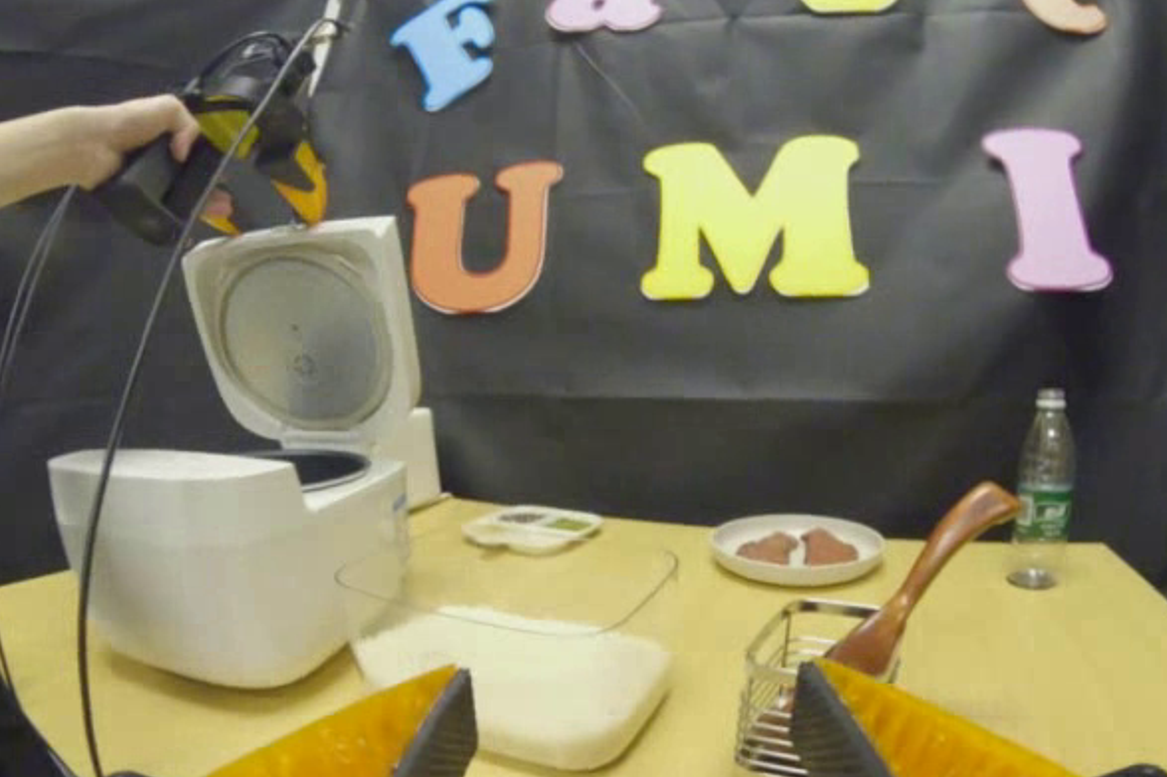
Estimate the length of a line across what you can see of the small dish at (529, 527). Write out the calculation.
Physical span ≈ 18.6 cm
Edge pixels: (464, 530), (601, 530)
Span in pixels = 601 − 464 = 137 px
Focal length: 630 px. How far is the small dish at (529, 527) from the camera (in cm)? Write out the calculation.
Distance = focal length × physical span / span in pixels = 630 × 18.6 / 137 = 85.5 cm
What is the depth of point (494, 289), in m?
1.098
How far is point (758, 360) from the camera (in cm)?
95.4
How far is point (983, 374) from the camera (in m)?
0.825
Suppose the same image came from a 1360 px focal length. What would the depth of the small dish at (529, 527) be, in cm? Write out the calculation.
Distance = focal length × physical span / span in pixels = 1360 × 18.6 / 137 = 184.6 cm
